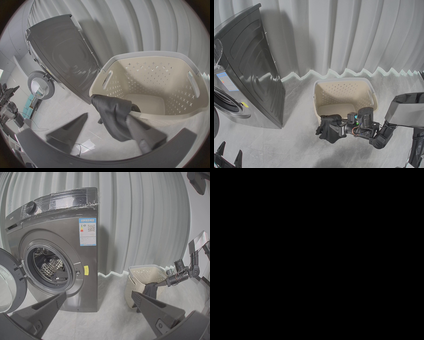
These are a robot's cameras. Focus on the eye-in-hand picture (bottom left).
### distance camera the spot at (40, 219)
Around 19.5 cm.

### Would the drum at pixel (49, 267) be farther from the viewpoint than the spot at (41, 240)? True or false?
true

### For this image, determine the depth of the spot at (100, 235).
It's 84.0 cm away.

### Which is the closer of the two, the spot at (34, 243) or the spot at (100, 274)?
The spot at (34, 243) is the nearer one.

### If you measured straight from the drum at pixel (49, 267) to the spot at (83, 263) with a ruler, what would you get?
Looks like 53.4 cm.

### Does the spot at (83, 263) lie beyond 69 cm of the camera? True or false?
false

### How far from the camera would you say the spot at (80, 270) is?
Close to 32.1 cm.

